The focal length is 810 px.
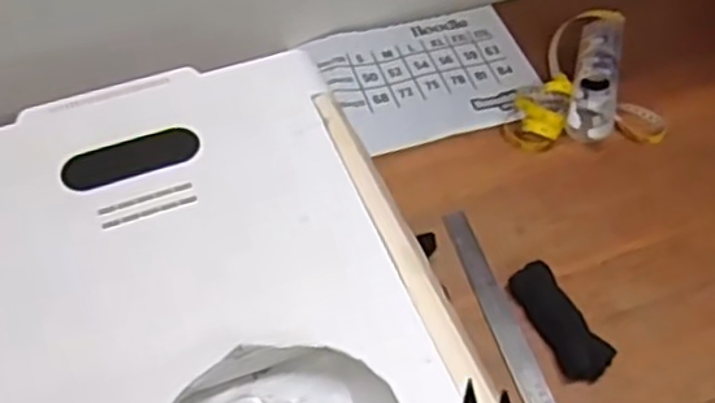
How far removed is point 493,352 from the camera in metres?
0.815

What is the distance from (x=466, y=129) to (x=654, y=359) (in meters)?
0.349

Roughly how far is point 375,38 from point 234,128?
39.8 centimetres

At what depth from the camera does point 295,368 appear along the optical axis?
23.91 inches

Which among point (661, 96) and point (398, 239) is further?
point (661, 96)

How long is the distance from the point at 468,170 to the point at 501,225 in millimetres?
86

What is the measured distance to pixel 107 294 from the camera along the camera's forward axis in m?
0.669

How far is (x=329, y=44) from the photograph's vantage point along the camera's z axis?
3.537ft

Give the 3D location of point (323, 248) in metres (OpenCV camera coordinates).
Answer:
(-0.029, 0.040, 0.688)

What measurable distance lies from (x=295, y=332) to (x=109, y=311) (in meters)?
0.154

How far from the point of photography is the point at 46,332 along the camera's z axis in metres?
0.640

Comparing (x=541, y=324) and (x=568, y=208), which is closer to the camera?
(x=541, y=324)

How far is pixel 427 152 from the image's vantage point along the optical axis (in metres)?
0.981

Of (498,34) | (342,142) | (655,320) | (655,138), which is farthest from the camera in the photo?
(498,34)

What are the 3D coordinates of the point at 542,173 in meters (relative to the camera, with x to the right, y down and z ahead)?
(0.217, -0.033, 0.947)

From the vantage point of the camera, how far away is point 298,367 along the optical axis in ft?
2.000

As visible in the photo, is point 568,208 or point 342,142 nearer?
point 342,142

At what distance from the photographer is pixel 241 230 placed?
69.9cm

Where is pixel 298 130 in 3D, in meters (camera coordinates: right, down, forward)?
(-0.055, -0.066, 0.751)

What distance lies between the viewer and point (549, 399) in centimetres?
78.5

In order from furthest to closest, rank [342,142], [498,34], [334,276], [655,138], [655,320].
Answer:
[498,34] > [655,138] > [655,320] > [342,142] > [334,276]

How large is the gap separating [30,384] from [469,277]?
17.76 inches

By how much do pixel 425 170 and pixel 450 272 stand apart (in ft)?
0.474
